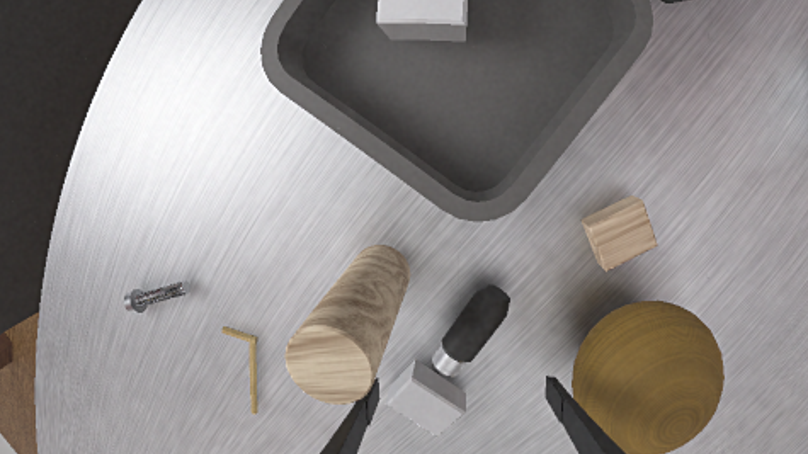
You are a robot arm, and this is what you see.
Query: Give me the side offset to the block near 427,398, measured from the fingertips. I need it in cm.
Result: left by 1.6 cm
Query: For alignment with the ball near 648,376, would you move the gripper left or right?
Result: right
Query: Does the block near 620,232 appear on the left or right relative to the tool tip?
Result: right
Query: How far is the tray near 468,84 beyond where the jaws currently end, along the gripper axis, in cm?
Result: around 2.5 cm
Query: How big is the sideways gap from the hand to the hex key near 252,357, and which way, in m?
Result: left by 0.118 m
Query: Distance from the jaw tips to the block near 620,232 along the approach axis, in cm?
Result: around 2.5 cm
